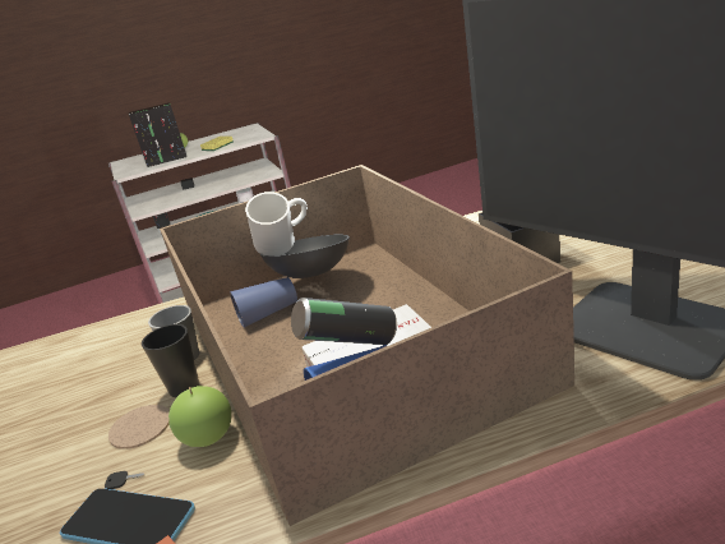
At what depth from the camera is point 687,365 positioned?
0.790m

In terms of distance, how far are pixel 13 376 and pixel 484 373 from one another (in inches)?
32.77

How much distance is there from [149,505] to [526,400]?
47.5 cm

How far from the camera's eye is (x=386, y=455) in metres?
0.714

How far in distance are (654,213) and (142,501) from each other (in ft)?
2.402

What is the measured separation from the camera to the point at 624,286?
979mm

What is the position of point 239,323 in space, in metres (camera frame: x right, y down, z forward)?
(-0.217, 0.091, 1.109)

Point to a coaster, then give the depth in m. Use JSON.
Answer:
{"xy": [139, 427], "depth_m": 0.894}

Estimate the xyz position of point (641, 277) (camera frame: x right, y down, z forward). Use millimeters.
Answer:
(389, 8, 869)

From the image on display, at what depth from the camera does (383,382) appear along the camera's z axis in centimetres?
67.5

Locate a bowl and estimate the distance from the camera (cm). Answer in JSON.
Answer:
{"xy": [312, 258], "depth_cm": 105.3}

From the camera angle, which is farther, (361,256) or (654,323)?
(361,256)

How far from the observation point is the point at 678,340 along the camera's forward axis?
0.839 m

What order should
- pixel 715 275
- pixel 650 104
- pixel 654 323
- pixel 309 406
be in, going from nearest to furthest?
pixel 309 406 → pixel 650 104 → pixel 654 323 → pixel 715 275

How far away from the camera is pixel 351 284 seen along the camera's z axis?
1165mm

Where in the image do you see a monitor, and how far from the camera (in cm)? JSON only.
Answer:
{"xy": [637, 143], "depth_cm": 78.0}

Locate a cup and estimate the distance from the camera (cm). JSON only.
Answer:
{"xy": [262, 300], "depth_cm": 107.1}

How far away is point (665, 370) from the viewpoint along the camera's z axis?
31.44 inches

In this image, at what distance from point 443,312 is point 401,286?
12.5 cm

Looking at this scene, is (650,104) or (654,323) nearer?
(650,104)

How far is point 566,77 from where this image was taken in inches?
31.95
